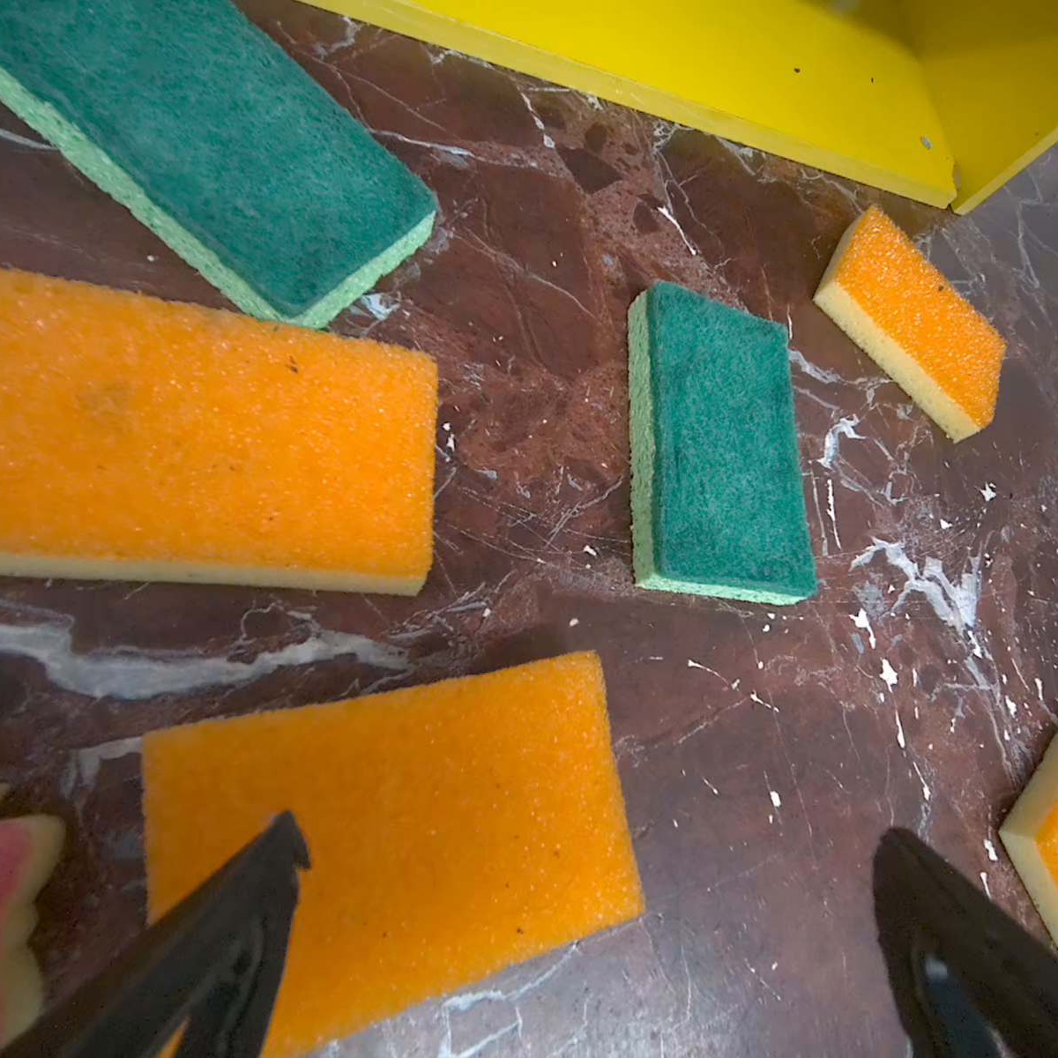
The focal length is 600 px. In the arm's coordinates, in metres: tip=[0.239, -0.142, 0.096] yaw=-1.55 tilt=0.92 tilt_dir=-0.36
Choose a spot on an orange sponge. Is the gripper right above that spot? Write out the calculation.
Orange sponge: pixel (400, 825)
Going straight down, the gripper lands at: (459, 832)
Gap right in the picture ≈ -0.015 m
Gap up in the picture ≈ 0.002 m
Picture right, in the arm's axes = (cos(yaw), sin(yaw)) = (cos(-1.55), sin(-1.55)) = (0.021, -1.000)
Picture up, in the arm's axes = (-sin(yaw), cos(yaw)) = (1.000, 0.021)
Move = gap right * picture right + gap up * picture up = -0.015 * (0.021, -1.000) + 0.002 * (1.000, 0.021) = (0.002, 0.015) m
New position = tip + move = (0.239, -0.142) + (0.002, 0.015) = (0.241, -0.127) m
Length of the move = sqrt(0.002^2 + 0.015^2) = 0.015 m
Lined up (within 0.02 m)? 0.015 < 0.02, so yes
